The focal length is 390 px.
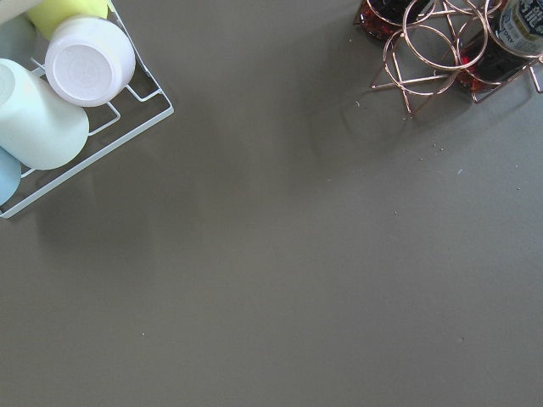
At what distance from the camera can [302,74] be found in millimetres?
493

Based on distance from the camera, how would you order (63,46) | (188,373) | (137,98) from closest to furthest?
(63,46) < (188,373) < (137,98)

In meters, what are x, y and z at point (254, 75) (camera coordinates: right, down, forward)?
(-0.022, -0.162, 0.488)

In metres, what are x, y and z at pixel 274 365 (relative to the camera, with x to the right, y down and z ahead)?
(0.003, 0.175, 0.430)

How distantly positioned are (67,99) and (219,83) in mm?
199

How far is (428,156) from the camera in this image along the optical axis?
0.484m

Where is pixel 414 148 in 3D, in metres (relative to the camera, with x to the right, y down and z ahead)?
(0.175, -0.070, 0.485)

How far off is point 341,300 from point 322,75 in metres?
0.275

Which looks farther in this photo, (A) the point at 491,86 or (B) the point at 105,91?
(A) the point at 491,86

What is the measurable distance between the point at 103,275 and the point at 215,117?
221 mm

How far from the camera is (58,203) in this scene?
0.446m

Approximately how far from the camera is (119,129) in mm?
465

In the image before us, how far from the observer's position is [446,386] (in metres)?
0.435

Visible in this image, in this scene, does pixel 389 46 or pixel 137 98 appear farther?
pixel 389 46

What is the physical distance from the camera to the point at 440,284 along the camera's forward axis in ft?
1.494

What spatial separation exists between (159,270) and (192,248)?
1.68 inches

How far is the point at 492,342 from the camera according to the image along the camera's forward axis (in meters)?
0.447

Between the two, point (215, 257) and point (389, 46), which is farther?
point (389, 46)

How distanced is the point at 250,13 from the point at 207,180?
0.225 metres

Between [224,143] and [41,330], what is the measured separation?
0.938 feet

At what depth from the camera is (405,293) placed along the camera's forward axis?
1.479 ft

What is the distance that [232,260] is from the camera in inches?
17.62

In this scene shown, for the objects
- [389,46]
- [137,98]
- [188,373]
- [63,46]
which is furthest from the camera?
[389,46]
